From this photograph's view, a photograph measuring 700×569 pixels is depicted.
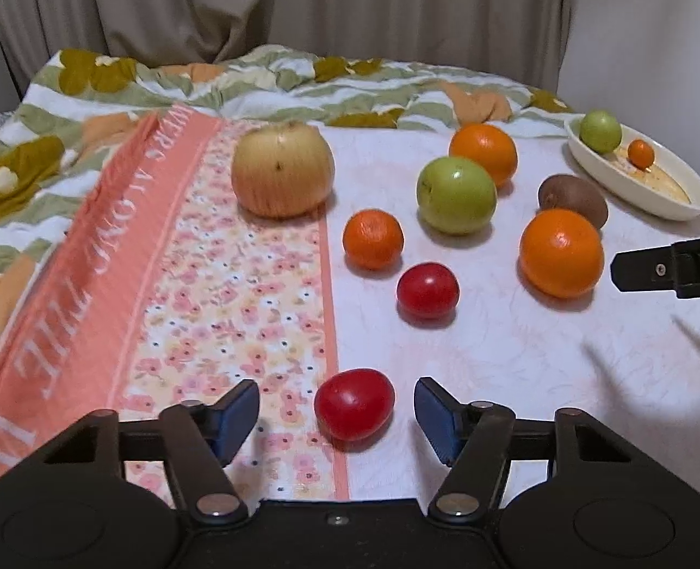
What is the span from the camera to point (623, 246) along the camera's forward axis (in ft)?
0.924

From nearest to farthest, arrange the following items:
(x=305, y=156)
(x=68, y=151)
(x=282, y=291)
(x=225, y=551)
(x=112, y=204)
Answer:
(x=225, y=551)
(x=282, y=291)
(x=305, y=156)
(x=112, y=204)
(x=68, y=151)

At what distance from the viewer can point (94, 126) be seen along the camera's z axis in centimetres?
73.1

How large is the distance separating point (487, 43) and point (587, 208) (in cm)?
143.5

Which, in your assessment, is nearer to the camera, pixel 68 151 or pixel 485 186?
pixel 485 186

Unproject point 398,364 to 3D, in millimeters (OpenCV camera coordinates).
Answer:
(24, 40, 198)

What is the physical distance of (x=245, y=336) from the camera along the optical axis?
20.7 centimetres

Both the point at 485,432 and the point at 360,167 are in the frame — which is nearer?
the point at 485,432

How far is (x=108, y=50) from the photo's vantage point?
106.7 cm

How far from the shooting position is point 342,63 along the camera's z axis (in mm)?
1157

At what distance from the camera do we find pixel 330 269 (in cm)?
24.5

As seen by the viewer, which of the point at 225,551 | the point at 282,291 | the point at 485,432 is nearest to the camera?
the point at 225,551

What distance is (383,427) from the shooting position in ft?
0.572

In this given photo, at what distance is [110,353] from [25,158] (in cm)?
81.0

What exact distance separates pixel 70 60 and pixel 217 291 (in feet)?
3.511

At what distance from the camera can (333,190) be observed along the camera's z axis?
1.009 feet

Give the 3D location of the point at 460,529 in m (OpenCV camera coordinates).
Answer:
(0.018, 0.040, 0.056)

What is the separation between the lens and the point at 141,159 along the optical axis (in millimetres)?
326

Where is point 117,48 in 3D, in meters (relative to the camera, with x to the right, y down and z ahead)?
(-0.793, -0.825, 1.056)

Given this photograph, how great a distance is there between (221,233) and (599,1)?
1439 millimetres

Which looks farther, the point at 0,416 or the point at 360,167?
the point at 360,167

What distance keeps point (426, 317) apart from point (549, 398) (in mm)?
81

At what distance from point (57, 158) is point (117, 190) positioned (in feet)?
2.118
